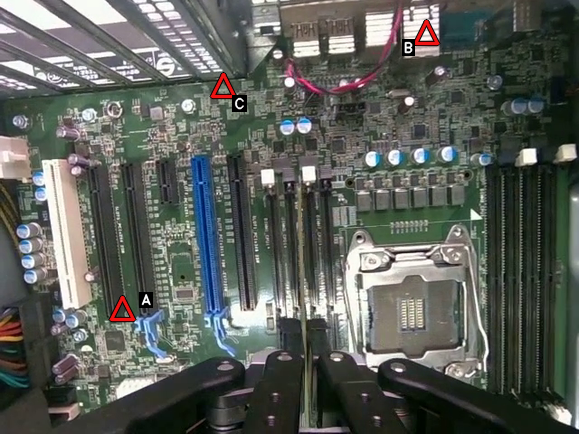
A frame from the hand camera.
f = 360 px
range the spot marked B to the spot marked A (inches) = 8.9
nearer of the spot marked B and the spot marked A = spot marked B
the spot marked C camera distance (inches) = 7.9
